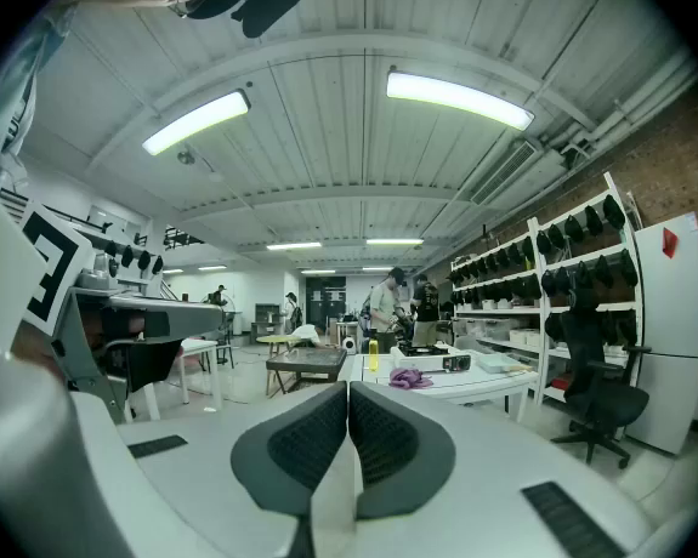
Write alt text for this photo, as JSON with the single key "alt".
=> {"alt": "Fisheye view of a workshop with white tables, loaded shelves, an office chair and people standing in the background, seen past a gripper"}
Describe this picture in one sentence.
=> A wide-angle view over a gripper's dark fingertips shows a bright workshop with tables, shelves of hanging dark items along a brick wall, and a few people in the background.
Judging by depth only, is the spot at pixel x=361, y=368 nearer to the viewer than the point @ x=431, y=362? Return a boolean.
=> False
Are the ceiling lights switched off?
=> No, they are on.
